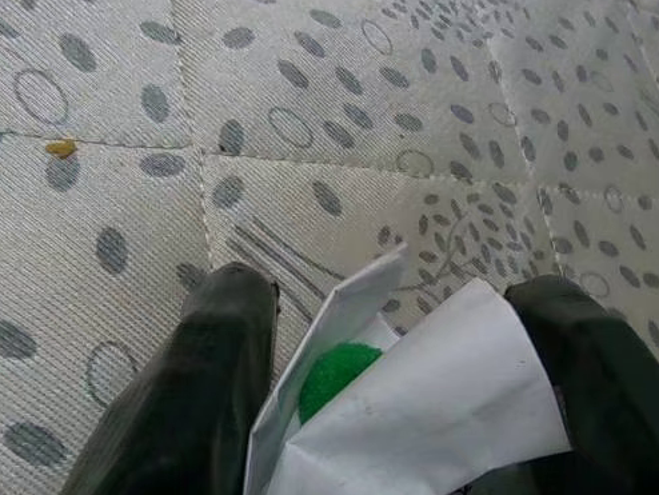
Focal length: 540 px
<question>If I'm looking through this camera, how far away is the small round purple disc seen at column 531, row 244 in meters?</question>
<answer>No small round purple disc in view, so I can't say.</answer>
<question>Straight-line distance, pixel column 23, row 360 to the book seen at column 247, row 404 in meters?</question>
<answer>This image doesn't seem to have a book in it.</answer>
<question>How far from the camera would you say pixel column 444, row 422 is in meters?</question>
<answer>Pixel column 444, row 422 sits about 0.07 m away.</answer>
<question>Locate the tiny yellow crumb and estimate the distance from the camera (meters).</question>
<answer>column 59, row 150, 0.10 m</answer>
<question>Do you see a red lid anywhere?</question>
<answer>Nope.</answer>
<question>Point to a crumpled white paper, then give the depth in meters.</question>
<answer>column 414, row 448, 0.07 m</answer>
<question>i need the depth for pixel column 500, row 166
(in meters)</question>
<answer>Maybe 0.16 m.</answer>
